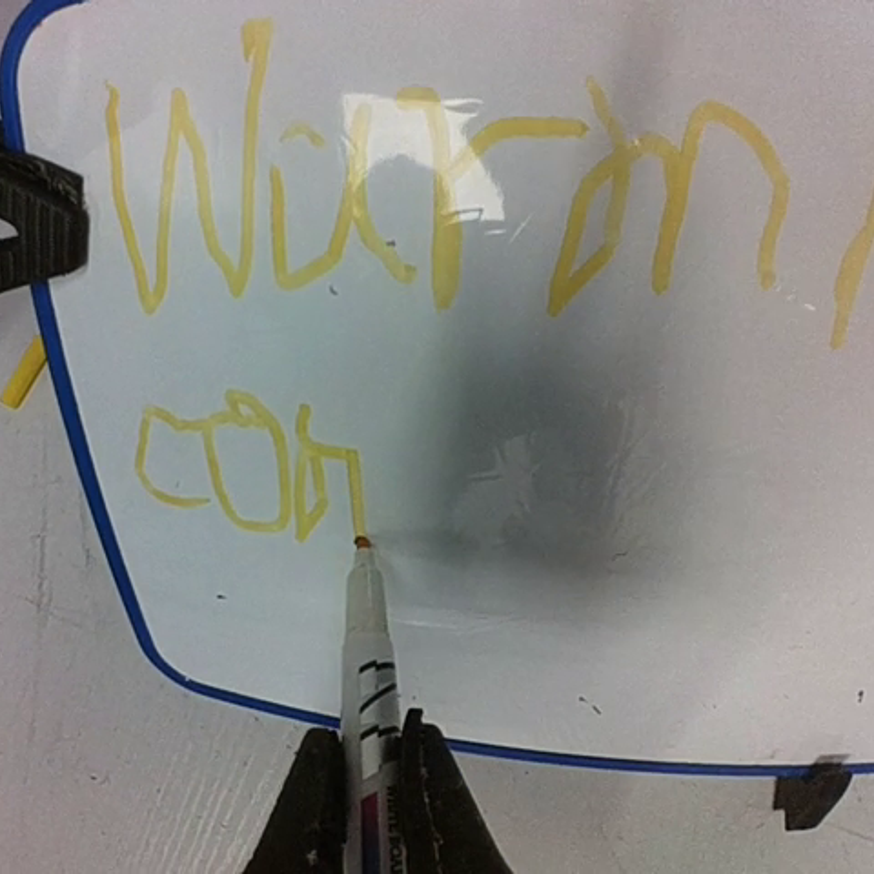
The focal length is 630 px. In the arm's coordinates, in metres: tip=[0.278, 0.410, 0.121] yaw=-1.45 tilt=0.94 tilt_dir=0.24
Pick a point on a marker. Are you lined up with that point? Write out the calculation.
Marker: pixel (372, 718)
Going straight down, the gripper lands at: (436, 738)
Gap right in the image ≈ -0.001 m
Gap up in the image ≈ 0.005 m
Image right, in the arm's axes = (cos(yaw), sin(yaw)) = (cos(-1.45), sin(-1.45)) = (0.121, -0.993)
Image up, in the arm's axes = (-sin(yaw), cos(yaw)) = (0.993, 0.121)
Move = gap right · image right + gap up · image up = -0.001 · (0.121, -0.993) + 0.005 · (0.993, 0.121) = (0.005, 0.002) m
Goal = tip + move = (0.278, 0.410) + (0.005, 0.002) = (0.283, 0.412) m
Distance to move = √(0.005² + 0.002²) = 0.005 m
Lined up (within 0.02 m)? 0.005 < 0.02, so yes
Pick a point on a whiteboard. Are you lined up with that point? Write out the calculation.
Whiteboard: pixel (583, 290)
Going straight down, the gripper lands at: (436, 738)
Gap right in the image ≈ 0.040 m
Gap up in the image ≈ 0.074 m
Image right, in the arm's axes = (cos(yaw), sin(yaw)) = (cos(-1.45), sin(-1.45)) = (0.121, -0.993)
Image up, in the arm's axes = (-sin(yaw), cos(yaw)) = (0.993, 0.121)
Move = gap right · image right + gap up · image up = 0.040 · (0.121, -0.993) + 0.074 · (0.993, 0.121) = (0.078, -0.031) m
Goal = tip + move = (0.278, 0.410) + (0.078, -0.031) = (0.356, 0.379) m
Distance to move = √(0.078² + (-0.031)²) = 0.084 m
Lined up (within 0.02 m)? 0.084 ≥ 0.02, so no
